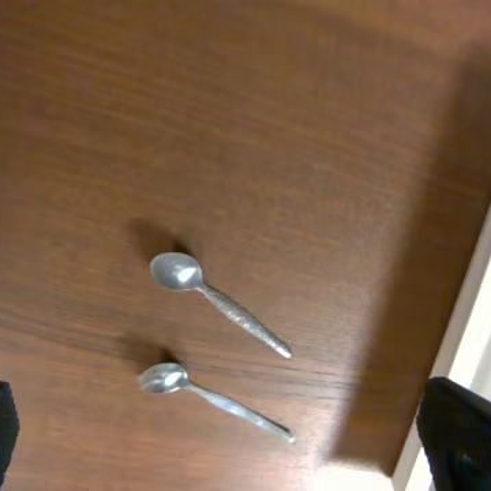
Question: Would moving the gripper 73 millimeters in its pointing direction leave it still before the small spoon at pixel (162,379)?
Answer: Yep

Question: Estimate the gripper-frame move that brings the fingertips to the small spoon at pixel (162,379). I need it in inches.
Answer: 1.6 inches to the left, then 6.0 inches down, then 6.8 inches forward

